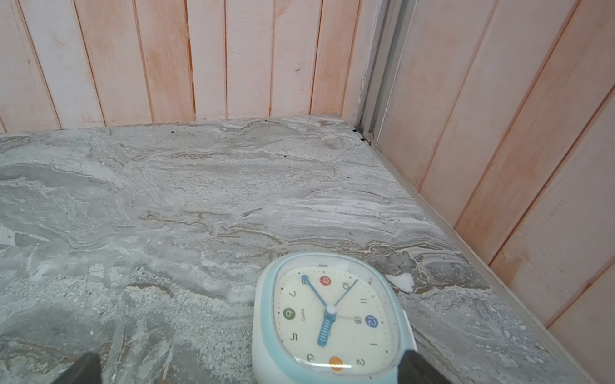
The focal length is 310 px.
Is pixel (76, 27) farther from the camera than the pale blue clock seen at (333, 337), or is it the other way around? pixel (76, 27)
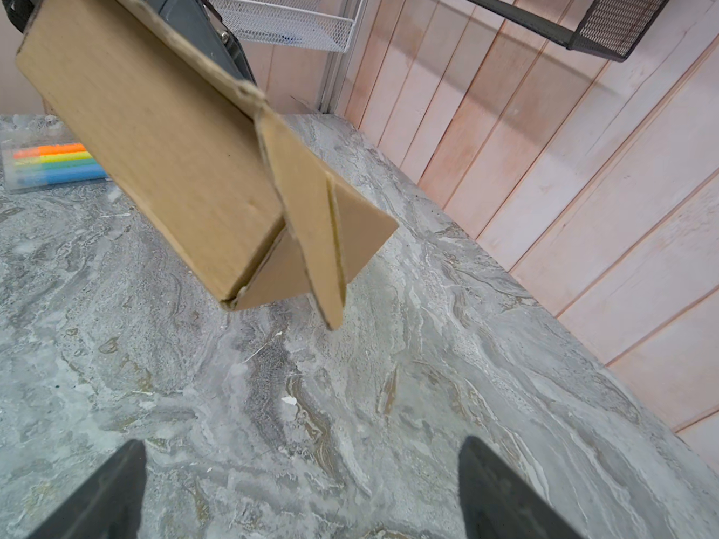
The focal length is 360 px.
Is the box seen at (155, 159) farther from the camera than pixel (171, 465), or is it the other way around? pixel (171, 465)
